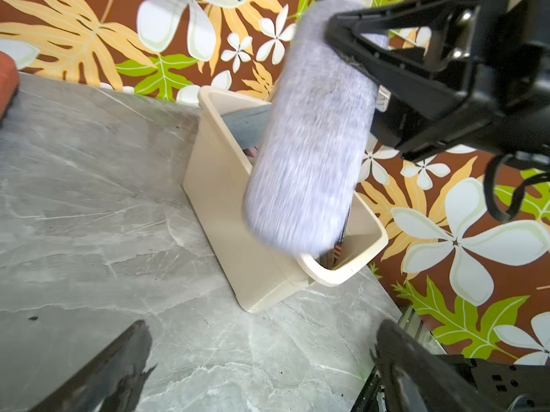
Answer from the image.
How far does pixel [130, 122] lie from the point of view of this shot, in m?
roughly 0.458 m

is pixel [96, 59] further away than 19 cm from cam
yes

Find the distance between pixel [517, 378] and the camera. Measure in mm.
roughly 295 mm

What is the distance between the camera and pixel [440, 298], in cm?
roughly 59.2 cm

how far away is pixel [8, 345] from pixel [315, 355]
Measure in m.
roughly 0.377 m

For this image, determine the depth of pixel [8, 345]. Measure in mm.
roughly 201 mm

